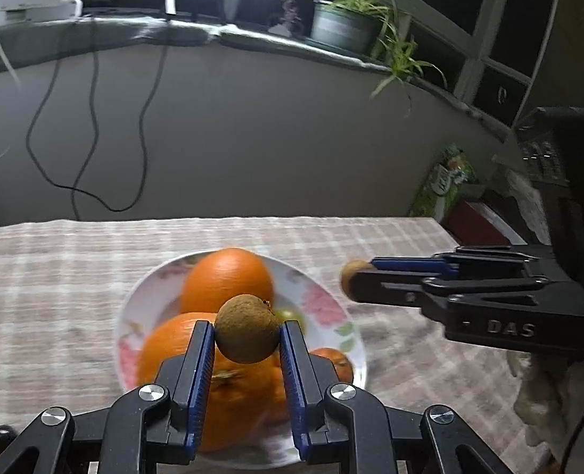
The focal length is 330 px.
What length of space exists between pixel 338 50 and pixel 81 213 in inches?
24.12

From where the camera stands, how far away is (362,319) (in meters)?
0.303

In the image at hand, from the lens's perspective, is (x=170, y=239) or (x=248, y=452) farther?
(x=170, y=239)

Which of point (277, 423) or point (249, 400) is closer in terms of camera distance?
point (249, 400)

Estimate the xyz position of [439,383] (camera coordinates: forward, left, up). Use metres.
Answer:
(0.261, -0.142, -0.133)

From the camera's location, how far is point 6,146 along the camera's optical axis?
0.376m

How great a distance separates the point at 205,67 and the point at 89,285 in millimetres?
414

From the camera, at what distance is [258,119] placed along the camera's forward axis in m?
0.595

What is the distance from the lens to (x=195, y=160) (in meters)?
0.592

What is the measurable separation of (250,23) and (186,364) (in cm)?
132.7

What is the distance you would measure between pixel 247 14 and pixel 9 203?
1.082 m

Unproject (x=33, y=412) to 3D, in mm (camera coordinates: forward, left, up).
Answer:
(138, 162, -114)

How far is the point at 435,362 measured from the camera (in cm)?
28.3

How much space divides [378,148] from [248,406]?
752mm

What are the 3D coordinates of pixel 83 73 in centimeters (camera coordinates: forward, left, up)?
(37.9, 30.9, 25.8)

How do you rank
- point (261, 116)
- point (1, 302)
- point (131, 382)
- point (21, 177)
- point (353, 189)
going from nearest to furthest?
point (131, 382), point (1, 302), point (21, 177), point (261, 116), point (353, 189)

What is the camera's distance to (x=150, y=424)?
6.5 cm

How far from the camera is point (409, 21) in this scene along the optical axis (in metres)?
1.352

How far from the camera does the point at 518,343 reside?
0.102m

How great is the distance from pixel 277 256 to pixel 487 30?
2.242m

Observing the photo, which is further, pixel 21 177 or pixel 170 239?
pixel 21 177

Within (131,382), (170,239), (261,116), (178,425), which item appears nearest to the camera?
(178,425)

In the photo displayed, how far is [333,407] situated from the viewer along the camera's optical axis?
0.075 metres
